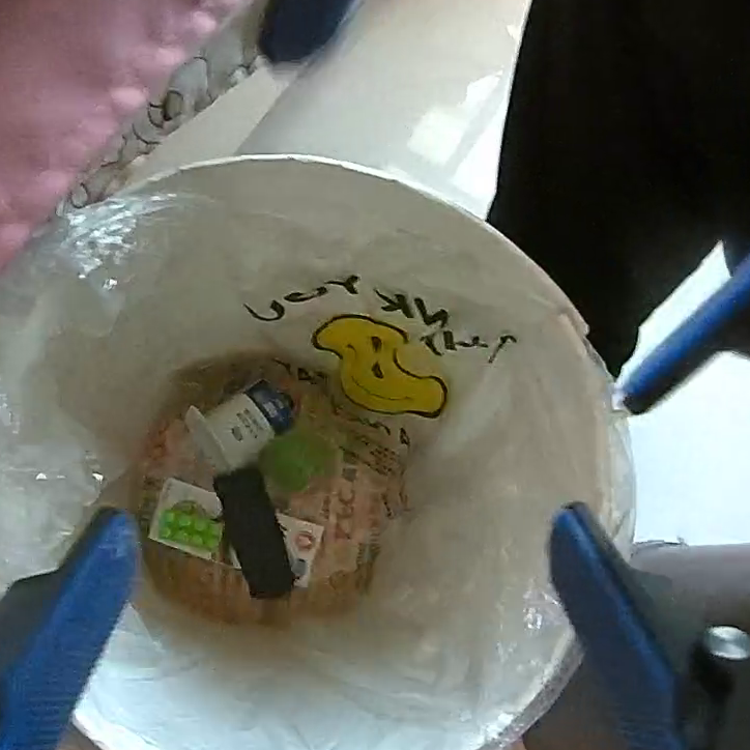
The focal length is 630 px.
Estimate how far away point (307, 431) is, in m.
0.454
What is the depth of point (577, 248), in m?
0.301
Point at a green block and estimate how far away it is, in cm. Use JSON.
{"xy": [295, 461], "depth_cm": 44.8}
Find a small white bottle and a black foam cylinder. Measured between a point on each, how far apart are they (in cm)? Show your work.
Small white bottle: at (248, 413), depth ≈ 44.1 cm
Black foam cylinder: at (254, 523), depth ≈ 42.3 cm
Gap in the image plane ≈ 7.5 cm
Depth gap = 44.1 − 42.3 = 1.8 cm
Straight-line distance = √(gap in the image plane² + depth gap²) = √(7.5² + 1.8²) = 7.7 cm
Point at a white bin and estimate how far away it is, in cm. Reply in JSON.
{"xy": [369, 184], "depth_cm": 24.5}
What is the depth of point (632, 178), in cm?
25.5
